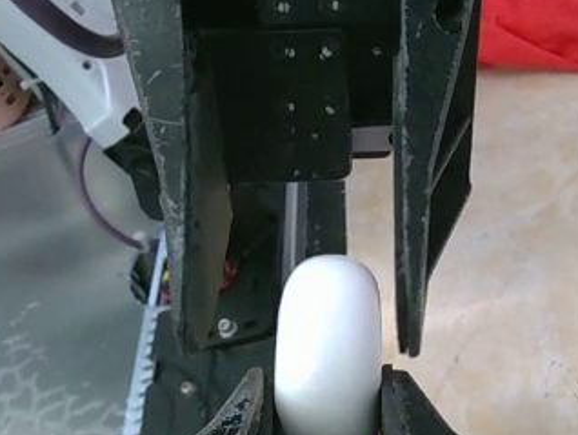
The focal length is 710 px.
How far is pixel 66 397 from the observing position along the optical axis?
54.5 centimetres

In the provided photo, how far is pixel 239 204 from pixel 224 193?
32.9 centimetres

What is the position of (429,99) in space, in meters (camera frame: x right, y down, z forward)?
(0.033, -0.027, 0.167)

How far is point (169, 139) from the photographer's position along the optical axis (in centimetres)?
17.7

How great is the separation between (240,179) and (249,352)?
292 mm

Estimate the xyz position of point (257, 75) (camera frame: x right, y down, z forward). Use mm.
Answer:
(-8, -39, 207)

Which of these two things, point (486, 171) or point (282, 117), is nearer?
point (282, 117)

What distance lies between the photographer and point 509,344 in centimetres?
41.5

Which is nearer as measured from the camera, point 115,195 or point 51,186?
point 115,195

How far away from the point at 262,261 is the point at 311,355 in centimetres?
41.2

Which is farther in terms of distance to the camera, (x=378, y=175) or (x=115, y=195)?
(x=115, y=195)

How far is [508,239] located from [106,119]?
26.8 cm

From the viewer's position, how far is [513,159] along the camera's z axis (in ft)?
1.679

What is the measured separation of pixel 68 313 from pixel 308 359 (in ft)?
1.723

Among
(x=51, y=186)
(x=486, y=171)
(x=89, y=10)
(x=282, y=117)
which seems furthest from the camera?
(x=51, y=186)

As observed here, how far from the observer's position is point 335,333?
126 mm

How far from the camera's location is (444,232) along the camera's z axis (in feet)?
0.659

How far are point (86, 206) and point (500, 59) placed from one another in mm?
404

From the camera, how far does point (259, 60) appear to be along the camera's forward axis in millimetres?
204

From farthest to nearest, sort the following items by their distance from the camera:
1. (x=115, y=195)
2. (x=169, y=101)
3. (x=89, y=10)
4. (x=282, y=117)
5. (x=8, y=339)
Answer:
1. (x=115, y=195)
2. (x=8, y=339)
3. (x=89, y=10)
4. (x=282, y=117)
5. (x=169, y=101)

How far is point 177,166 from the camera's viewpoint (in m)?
0.176

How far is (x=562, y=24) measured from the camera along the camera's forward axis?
1.778 ft

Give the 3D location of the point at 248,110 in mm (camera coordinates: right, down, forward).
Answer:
(-11, -31, 213)
